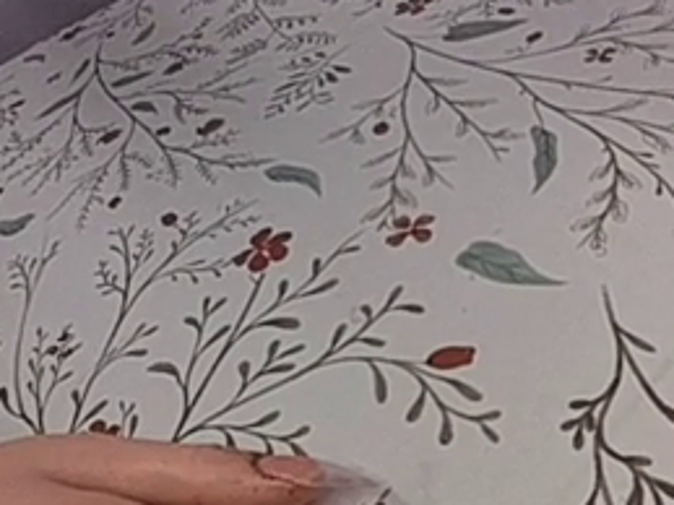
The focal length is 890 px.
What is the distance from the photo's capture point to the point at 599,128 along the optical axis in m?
0.26

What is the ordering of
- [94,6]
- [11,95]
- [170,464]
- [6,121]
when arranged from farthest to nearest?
[94,6] → [11,95] → [6,121] → [170,464]

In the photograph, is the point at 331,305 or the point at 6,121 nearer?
the point at 331,305

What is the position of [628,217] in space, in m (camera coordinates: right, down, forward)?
(0.076, -0.010, 0.222)

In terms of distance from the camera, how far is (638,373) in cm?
18.1

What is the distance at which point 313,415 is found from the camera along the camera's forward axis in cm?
20.6

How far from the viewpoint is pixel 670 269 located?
0.665ft

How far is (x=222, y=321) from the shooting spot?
0.25 meters

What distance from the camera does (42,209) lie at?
34.5 centimetres

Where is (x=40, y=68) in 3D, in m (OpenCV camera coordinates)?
(-0.175, -0.108, 0.497)

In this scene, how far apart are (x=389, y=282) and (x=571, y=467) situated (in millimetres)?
81

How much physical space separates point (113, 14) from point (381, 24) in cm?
22.8

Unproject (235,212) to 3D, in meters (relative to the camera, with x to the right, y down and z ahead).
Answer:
(-0.033, -0.013, 0.290)

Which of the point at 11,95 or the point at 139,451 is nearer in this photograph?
the point at 139,451

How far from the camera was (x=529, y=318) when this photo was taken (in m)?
0.20

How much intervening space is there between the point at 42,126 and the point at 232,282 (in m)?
0.21

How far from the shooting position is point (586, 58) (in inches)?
11.61

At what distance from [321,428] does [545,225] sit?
8.1cm

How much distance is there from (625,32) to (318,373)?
17.5 cm

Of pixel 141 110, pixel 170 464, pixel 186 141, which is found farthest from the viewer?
pixel 141 110

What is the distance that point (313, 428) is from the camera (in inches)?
7.96

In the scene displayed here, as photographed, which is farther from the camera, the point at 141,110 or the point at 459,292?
the point at 141,110

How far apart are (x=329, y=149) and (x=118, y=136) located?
0.12 m
